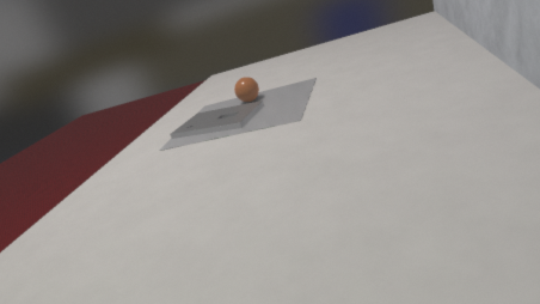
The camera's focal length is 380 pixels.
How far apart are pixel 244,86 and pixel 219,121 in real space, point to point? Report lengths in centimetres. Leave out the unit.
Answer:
14.4
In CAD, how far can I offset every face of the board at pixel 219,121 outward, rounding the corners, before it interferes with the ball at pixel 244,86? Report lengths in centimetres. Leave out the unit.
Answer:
3.2
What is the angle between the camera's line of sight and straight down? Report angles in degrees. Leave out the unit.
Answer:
68
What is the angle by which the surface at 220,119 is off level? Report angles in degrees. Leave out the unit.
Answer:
2
